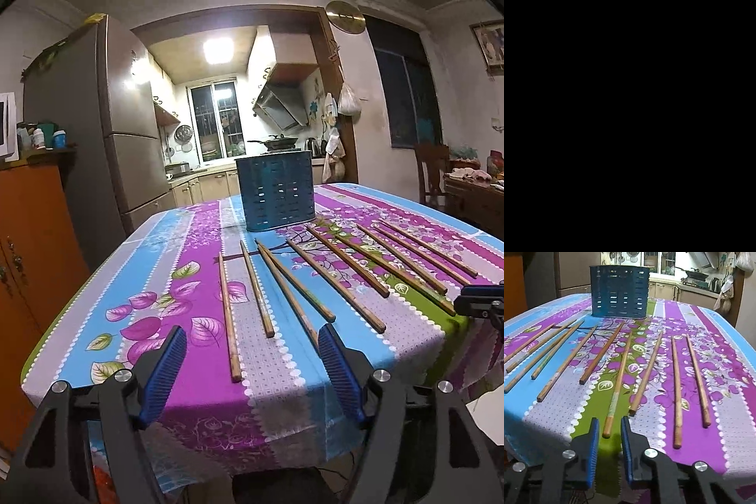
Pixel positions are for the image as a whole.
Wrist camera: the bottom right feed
Prompt: How much depth separates the surface at (666, 387) from the tablecloth at (742, 378), in mm? Digits only.
Response: 34

Prompt: How much depth separates the surface at (526, 353) from the blue holder at (620, 291), in mm? Digits only.
Response: 127

Prompt: How much depth separates the surface at (699, 380) from the surface at (600, 277), in mm? Digits only.
Response: 138

Prompt: How much depth separates the surface at (745, 378) from the surface at (576, 282), in mm? Digits only.
Response: 755

Prompt: How far back from the lens is the surface at (649, 458), in mm? Digits only.
Response: 75

Prompt: What's the distance between the blue holder at (620, 291) and the tablecloth at (742, 378), in mm? Digits only.
Response: 325

Prompt: Between the surface at (600, 277) and the surface at (745, 378), how far is it, in mm? Digits only.
Response: 377

